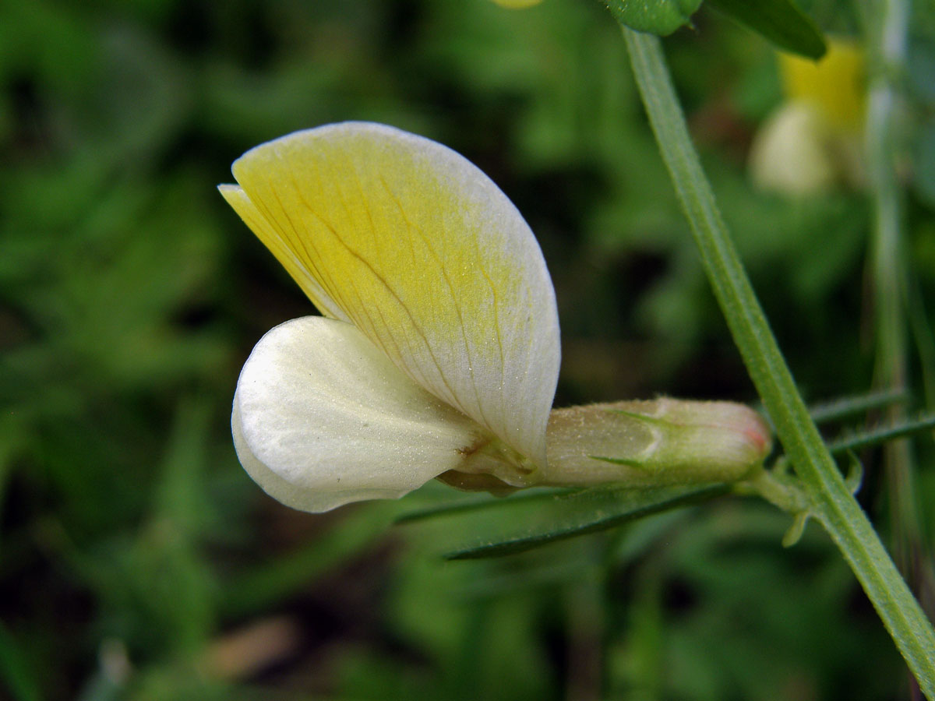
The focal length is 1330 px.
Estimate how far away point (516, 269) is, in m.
0.056
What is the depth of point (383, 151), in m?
0.055
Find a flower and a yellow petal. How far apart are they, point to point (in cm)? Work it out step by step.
Flower: pixel (429, 339), depth ≈ 6.0 cm
Yellow petal: pixel (415, 265), depth ≈ 5.8 cm
Offset across the image ≈ 0.3 cm
Depth offset = 6.0 - 5.8 = 0.2 cm
Straight-line distance = √(offset across the image² + depth offset²) = √(0.3² + 0.2²) = 0.4 cm
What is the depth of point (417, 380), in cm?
6.2
